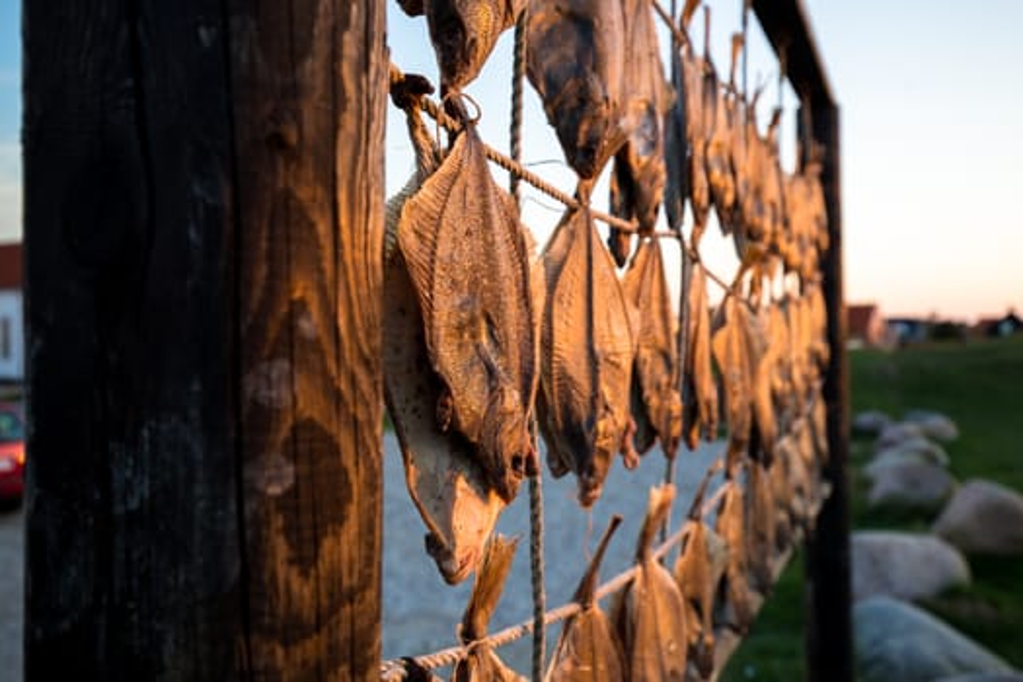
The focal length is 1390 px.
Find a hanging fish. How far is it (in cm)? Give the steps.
Position in the image: (417, 388)
Opposite edges: (406, 76), (456, 579)
Apparent span = √((456 − 406)² + (579 − 76)²) = 505 px
True span ≈ 32.0 cm
Distance = focal length × true span ÷ apparent span = 1390 × 32.0 ÷ 505 = 88.1 cm
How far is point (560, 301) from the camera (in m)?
1.11
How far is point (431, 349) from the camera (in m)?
0.87
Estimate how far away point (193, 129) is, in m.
0.71
